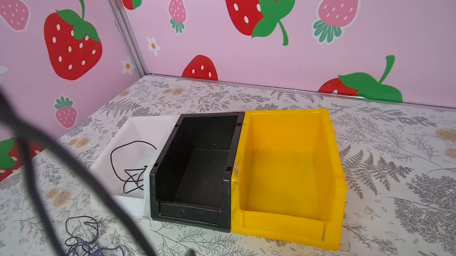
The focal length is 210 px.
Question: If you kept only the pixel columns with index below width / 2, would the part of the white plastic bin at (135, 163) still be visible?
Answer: Yes.

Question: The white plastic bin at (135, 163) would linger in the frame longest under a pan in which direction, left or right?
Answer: Left.

